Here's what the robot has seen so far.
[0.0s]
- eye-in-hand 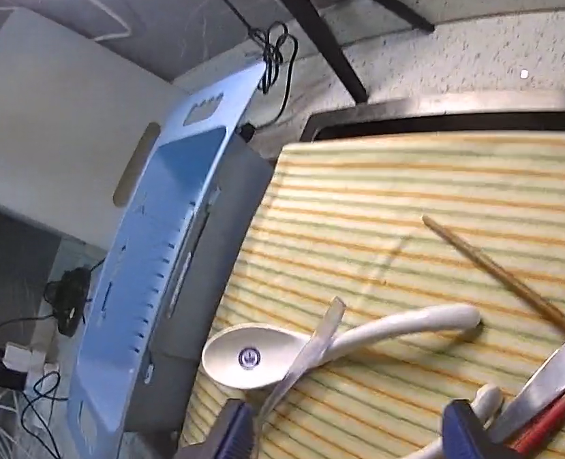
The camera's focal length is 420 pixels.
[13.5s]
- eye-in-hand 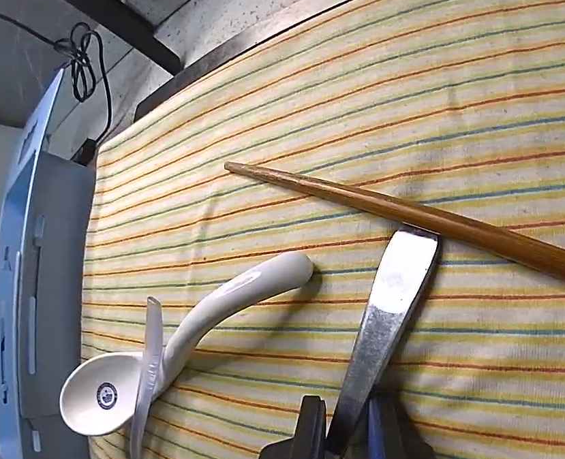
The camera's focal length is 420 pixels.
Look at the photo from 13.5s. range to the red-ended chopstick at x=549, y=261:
0.084 meters
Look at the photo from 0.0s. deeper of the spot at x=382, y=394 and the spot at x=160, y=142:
the spot at x=160, y=142
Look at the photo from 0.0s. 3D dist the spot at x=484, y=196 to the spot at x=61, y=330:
0.741 meters
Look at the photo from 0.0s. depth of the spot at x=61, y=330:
0.693 meters
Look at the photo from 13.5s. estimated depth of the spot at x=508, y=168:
0.099 meters
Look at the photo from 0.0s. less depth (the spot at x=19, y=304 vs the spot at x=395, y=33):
the spot at x=395, y=33
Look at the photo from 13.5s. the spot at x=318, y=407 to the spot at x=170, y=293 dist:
0.108 meters
